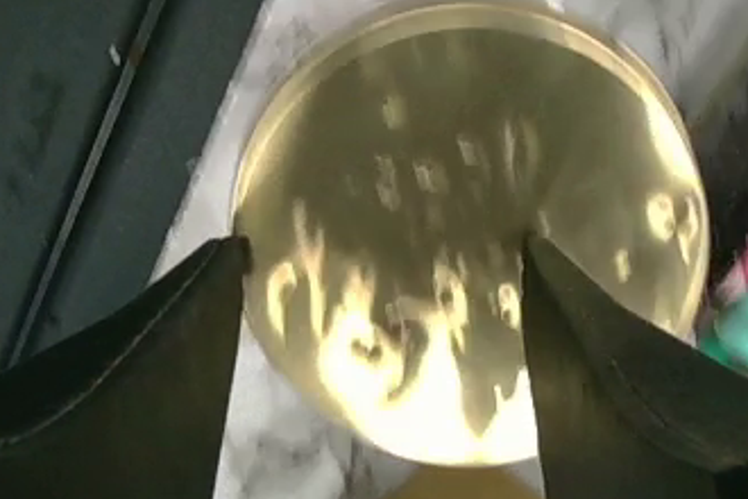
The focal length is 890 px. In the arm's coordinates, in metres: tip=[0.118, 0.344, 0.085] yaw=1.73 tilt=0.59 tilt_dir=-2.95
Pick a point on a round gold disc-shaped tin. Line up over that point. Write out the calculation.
Round gold disc-shaped tin: at (459, 128)
Where the gripper would land: (380, 255)
Gap right in the image ≈ 0.014 m
Gap up in the image ≈ 0.022 m
Image right, in the arm's axes = (cos(yaw), sin(yaw)) = (cos(1.73), sin(1.73)) = (-0.159, 0.987)
Image up, in the arm's axes = (-sin(yaw), cos(yaw)) = (-0.987, -0.159)
Move = gap right × image right + gap up × image up = 0.014 × (-0.159, 0.987) + 0.022 × (-0.987, -0.159) = (-0.024, 0.010) m
New position = tip + move = (0.118, 0.344) + (-0.024, 0.010) = (0.094, 0.354) m
Length of the move = √((-0.024)² + 0.010²) = 0.026 m
Lined up already (within 0.02 m)? 0.026 ≥ 0.02, so no
